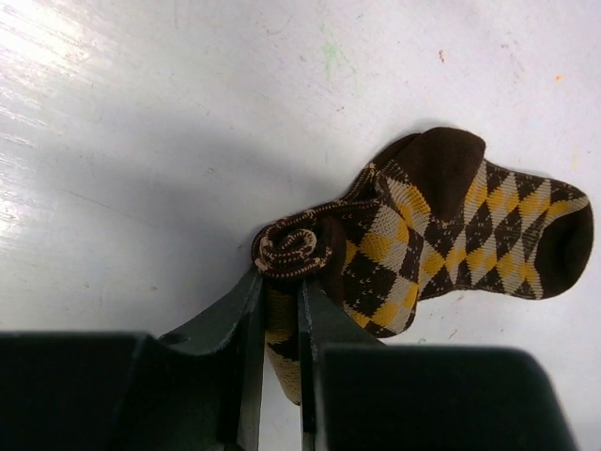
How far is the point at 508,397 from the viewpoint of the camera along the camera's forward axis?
0.031 m

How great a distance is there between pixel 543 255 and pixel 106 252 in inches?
9.83

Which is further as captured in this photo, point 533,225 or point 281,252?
point 533,225

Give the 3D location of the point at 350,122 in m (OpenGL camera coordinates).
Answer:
(0.022, 0.046, -0.159)

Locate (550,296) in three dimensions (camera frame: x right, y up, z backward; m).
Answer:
(0.172, -0.047, -0.248)

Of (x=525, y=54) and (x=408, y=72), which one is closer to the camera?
(x=408, y=72)

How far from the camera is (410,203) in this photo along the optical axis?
0.172 m

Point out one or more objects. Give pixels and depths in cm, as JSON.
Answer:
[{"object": "tight roll", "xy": [291, 249], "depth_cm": 13.8}, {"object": "argyle socks", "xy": [441, 235], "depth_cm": 18.7}]

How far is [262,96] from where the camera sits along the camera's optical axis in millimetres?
137

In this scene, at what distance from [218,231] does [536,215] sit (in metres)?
0.196

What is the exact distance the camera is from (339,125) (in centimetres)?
15.7

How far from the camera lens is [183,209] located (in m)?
0.134

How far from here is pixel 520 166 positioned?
0.761 feet

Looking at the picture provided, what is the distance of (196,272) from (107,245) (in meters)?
0.034

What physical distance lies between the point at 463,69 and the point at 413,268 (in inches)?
4.09

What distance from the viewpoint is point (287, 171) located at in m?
0.151

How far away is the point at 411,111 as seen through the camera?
0.572 ft

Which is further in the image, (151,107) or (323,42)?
(323,42)
